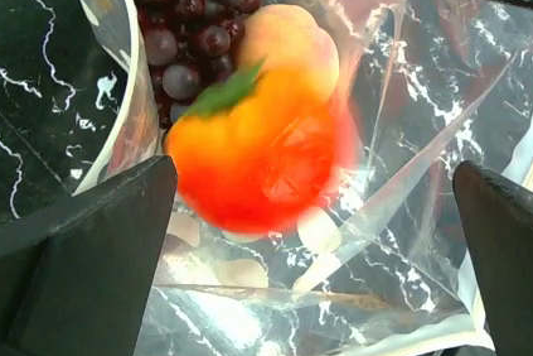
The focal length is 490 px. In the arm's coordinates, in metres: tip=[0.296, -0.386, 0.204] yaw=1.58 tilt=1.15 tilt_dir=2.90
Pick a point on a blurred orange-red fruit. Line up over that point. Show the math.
Blurred orange-red fruit: at (256, 157)
Spot straight below the gripper: (238, 187)
Offset right in the picture ≈ 0.006 m
Offset up in the picture ≈ 0.013 m
Picture right, in the arm's axes = (cos(yaw), sin(yaw)) = (cos(1.58), sin(1.58)) = (-0.009, 1.000)
Picture up, in the arm's axes = (-sin(yaw), cos(yaw)) = (-1.000, -0.009)
Move = offset right × picture right + offset up × picture up = 0.006 × (-0.009, 1.000) + 0.013 × (-1.000, -0.009) = (-0.013, 0.006) m
Target = tip + move = (0.296, -0.386) + (-0.013, 0.006) = (0.283, -0.380) m
Distance to move = √((-0.013)² + 0.006²) = 0.014 m
Already lined up (within 0.02 m)? 0.014 < 0.02, so yes
